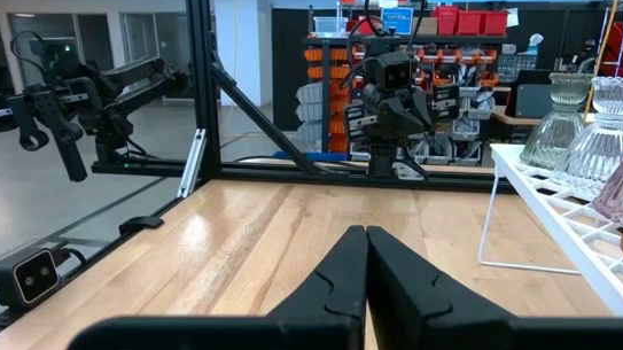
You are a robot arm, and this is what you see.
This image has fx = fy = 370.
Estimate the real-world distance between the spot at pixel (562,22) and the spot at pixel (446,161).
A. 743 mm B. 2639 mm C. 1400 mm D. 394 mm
B.
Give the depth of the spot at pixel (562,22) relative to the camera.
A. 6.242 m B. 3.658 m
B.
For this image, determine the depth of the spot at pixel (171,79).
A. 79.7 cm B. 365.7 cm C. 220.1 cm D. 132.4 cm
A.
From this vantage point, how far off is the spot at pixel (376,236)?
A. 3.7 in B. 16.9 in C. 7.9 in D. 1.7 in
A.
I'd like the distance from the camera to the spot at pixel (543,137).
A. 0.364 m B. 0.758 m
A.
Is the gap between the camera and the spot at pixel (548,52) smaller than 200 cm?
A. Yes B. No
B.
